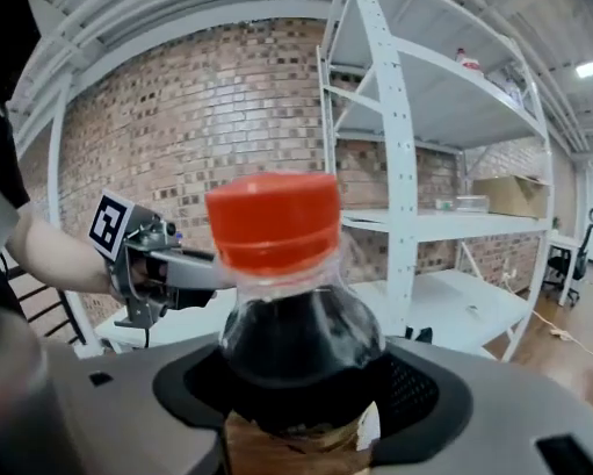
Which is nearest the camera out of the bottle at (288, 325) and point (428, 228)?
The bottle at (288, 325)
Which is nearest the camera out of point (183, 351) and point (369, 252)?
Point (183, 351)
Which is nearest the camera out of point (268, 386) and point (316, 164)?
Point (268, 386)
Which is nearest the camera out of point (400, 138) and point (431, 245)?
Point (400, 138)
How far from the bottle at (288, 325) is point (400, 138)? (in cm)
36.1 cm
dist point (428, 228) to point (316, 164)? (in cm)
71.1 cm
